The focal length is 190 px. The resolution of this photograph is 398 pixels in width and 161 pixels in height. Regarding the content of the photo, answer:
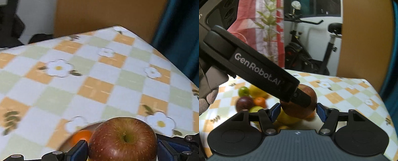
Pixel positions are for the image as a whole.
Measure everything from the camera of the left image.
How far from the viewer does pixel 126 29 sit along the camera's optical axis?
56.1cm

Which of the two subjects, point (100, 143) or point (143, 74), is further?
point (143, 74)

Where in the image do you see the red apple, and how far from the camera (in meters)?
[123,150], 0.137 meters

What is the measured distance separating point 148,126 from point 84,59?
10.79 inches

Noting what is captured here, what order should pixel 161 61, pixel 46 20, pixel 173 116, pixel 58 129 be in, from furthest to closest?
pixel 46 20, pixel 161 61, pixel 173 116, pixel 58 129

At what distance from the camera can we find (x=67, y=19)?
0.550 metres

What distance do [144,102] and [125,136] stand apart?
0.196 m

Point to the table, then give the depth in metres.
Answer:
(74,85), 0.341 metres

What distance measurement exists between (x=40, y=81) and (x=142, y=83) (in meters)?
0.197

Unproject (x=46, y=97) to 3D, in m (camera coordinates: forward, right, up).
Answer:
(0.310, -0.090, -0.028)

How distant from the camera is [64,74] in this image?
0.360 m

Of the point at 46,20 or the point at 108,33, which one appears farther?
the point at 46,20

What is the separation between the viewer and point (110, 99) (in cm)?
32.9

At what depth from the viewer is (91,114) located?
298 millimetres

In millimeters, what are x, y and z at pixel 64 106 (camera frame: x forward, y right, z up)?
(303, -57, -41)

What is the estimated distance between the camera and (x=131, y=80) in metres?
0.377

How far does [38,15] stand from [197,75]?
100.7 centimetres

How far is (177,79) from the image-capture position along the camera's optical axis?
410mm

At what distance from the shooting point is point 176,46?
58.5 centimetres
